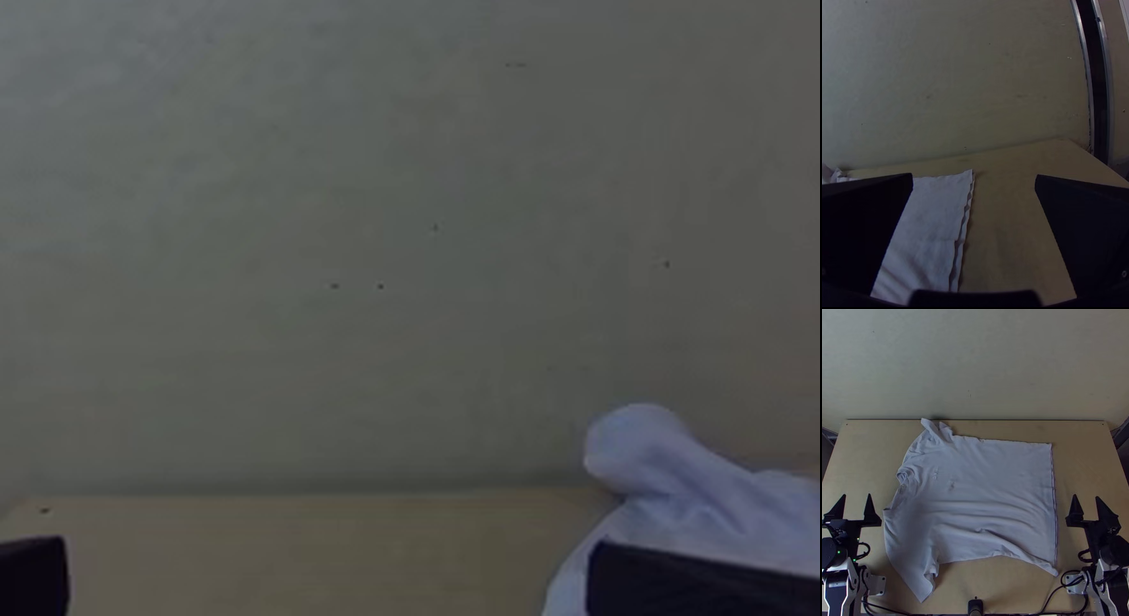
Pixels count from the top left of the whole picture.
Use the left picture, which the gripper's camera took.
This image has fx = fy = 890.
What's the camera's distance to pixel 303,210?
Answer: Around 57 cm
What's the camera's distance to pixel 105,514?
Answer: Around 55 cm
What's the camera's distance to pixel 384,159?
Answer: Around 56 cm
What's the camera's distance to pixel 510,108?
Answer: Around 56 cm
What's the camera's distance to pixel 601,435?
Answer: Around 54 cm
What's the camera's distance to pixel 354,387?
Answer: Around 59 cm
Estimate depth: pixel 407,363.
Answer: Around 59 cm
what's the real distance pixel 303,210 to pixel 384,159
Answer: Around 6 cm
